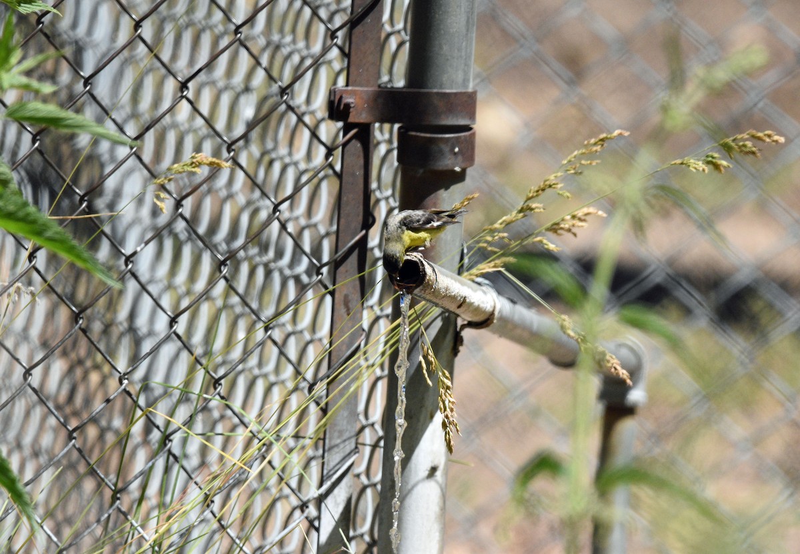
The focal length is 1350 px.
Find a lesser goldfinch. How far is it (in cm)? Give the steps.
Position in the image: (412, 233)
Edge pixels: (383, 253), (465, 209)
Apparent size = sqrt((465 - 383)**2 + (253 - 209)**2) = 93 px
Physical size ~ 8.6 cm
Distance = focal length * physical size / apparent size = 1350 * 8.6 / 93 = 124.8 cm
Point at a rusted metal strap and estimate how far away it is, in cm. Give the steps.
Position in the image: (419, 121)
Edge pixels: (331, 95), (473, 139)
Apparent size = sqrt((473 - 331)**2 + (139 - 95)**2) = 149 px
Physical size ~ 15.8 cm
Distance = focal length * physical size / apparent size = 1350 * 15.8 / 149 = 143.2 cm
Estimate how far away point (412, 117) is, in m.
1.434
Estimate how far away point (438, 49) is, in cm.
140.5
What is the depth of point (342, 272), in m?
1.563
